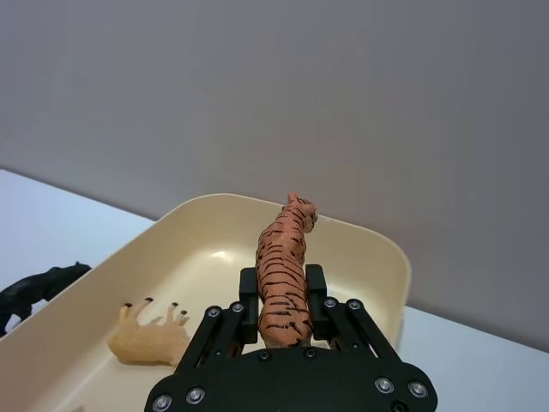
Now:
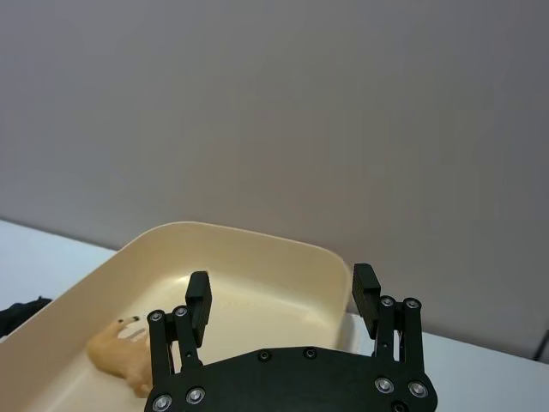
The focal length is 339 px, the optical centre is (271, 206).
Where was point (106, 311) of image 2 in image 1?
[142, 283]
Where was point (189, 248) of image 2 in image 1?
[227, 222]
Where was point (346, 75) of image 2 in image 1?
[438, 30]
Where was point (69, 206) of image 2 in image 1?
[104, 170]
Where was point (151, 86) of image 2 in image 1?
[197, 40]
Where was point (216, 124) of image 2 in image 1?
[269, 86]
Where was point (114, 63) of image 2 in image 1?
[157, 13]
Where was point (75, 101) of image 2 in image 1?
[112, 57]
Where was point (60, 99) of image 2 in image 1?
[97, 54]
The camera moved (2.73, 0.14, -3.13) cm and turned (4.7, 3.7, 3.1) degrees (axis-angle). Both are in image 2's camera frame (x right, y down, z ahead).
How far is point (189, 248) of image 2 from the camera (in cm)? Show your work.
Match in image 1: (227, 222)
Lens distortion: small
With the camera's turn undone = (227, 222) rotated by (-4.7, -3.7, -3.1) degrees = (206, 253)
Parallax in x = 206 - 189 = 17 px
Pixels from centre = 206 - 271 = -65 px
Depth = (focal length * move right - pixels from centre * move ahead) / parallax = (339 * 2.73 - (-65) * (-3.13)) / 17 = (925.47 - 203.45) / 17 = 722.02 / 17 = 42.5 cm
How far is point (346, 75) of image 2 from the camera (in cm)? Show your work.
Match in image 1: (438, 30)
Lens distortion: small
With the camera's turn undone = (438, 30) rotated by (-4.7, -3.7, -3.1) degrees = (398, 61)
Parallax in x = 398 - 346 = 52 px
Pixels from centre = 398 - 271 = 127 px
Depth = (focal length * move right - pixels from centre * move ahead) / parallax = (339 * 2.73 - 127 * (-3.13)) / 52 = (925.47 - (-397.51)) / 52 = 1322.98 / 52 = 25.4 cm
